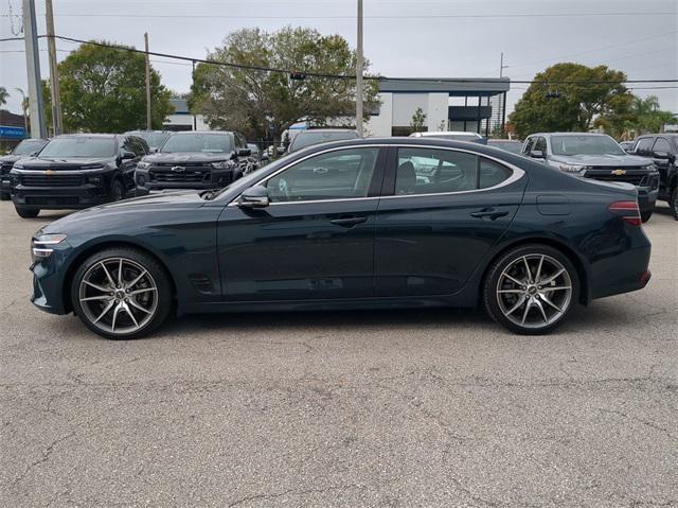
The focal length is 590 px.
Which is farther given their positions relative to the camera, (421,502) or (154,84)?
(154,84)

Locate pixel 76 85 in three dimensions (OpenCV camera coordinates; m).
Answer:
(-21.39, -13.74, 48.16)

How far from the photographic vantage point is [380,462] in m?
3.02

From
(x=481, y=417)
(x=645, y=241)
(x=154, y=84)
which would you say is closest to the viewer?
(x=481, y=417)

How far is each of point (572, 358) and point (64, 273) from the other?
4.06m

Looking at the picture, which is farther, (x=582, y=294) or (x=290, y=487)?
(x=582, y=294)

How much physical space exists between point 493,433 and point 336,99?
3816cm

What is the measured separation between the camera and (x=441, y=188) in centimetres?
498

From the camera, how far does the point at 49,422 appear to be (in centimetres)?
346

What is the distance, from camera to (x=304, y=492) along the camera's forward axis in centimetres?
278

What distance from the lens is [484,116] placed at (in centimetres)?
7262

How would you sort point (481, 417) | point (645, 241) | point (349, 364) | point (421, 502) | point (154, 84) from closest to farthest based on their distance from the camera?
point (421, 502) → point (481, 417) → point (349, 364) → point (645, 241) → point (154, 84)

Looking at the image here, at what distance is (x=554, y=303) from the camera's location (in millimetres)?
5004

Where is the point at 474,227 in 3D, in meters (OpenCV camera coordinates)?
(1.11, -0.22, 4.86)

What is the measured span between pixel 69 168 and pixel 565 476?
11.1m

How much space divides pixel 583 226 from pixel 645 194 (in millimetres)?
7630

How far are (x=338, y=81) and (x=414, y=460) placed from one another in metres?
38.8

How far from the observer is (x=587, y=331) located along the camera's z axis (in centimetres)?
511

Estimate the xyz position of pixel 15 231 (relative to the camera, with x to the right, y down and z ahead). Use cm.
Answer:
(-602, -41, 1098)

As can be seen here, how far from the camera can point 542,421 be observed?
345 cm

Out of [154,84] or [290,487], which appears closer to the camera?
[290,487]

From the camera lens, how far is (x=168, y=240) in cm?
477

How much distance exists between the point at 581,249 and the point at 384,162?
1797mm
